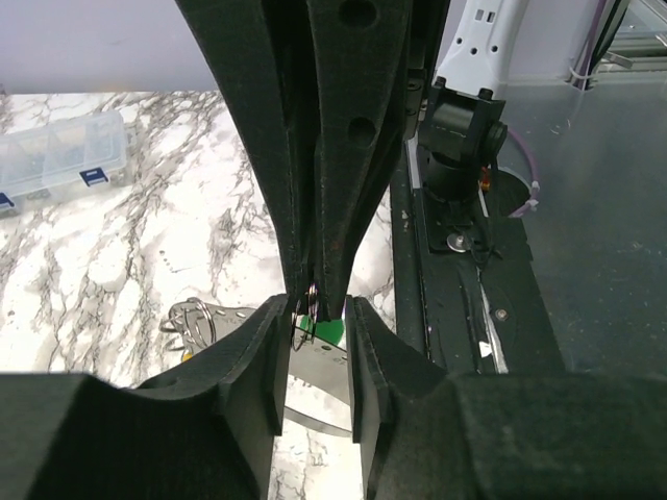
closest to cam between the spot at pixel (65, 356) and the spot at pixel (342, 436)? the spot at pixel (342, 436)
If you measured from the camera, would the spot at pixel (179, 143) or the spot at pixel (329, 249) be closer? the spot at pixel (329, 249)
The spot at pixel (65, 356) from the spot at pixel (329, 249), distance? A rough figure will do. 39 centimetres
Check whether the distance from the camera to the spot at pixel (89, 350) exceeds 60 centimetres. no
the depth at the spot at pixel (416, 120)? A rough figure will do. 16 centimetres
